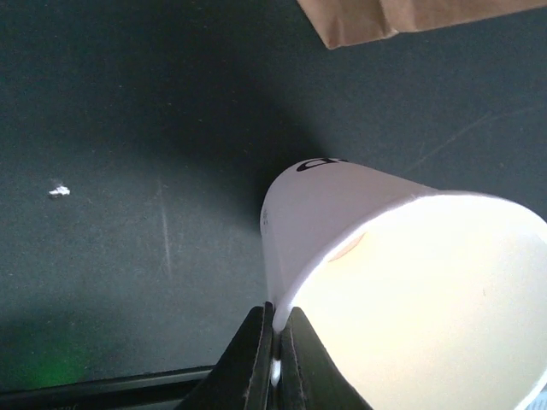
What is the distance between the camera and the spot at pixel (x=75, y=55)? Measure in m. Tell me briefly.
Maybe 0.144 m.
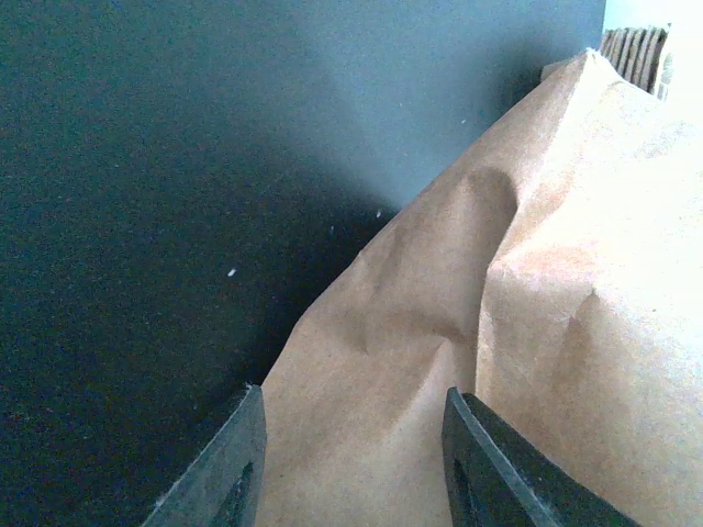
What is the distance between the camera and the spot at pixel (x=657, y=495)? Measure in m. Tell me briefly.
Maybe 0.078 m.
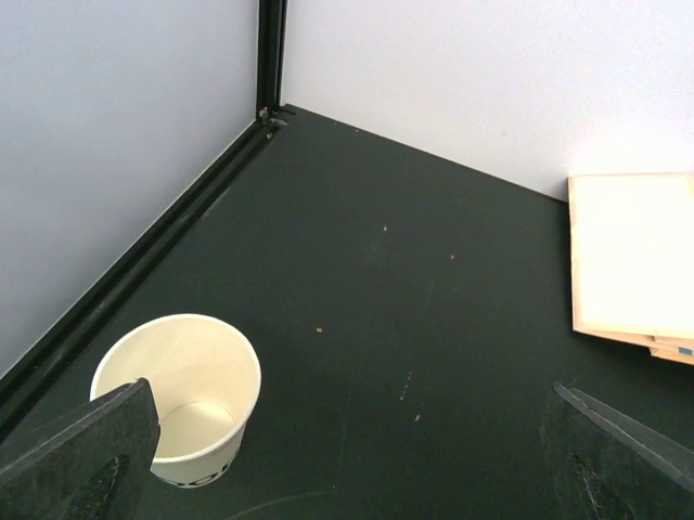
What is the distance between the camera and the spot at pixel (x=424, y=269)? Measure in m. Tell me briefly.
Maybe 0.476 m.
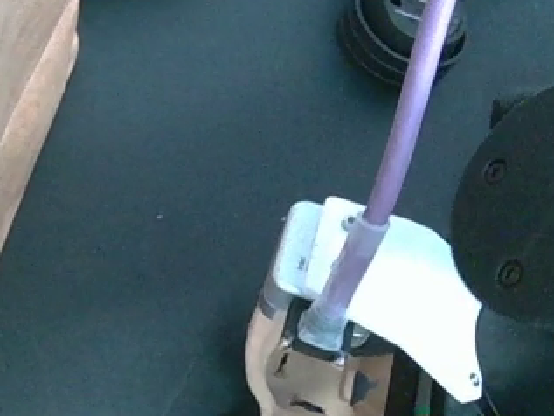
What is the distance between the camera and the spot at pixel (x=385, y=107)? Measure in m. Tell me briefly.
Maybe 0.506 m.
